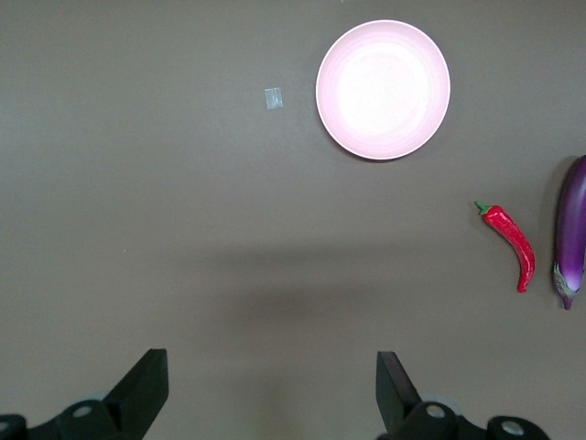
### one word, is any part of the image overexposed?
Yes

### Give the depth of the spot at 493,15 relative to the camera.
approx. 52.2cm

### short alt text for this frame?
Tabletop scene between gripper jaws

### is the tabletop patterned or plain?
It's mostly plain grey with no printed pattern.

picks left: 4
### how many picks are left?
4 picks

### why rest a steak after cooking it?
Resting lets the juices settle so less runs out when you slice it.

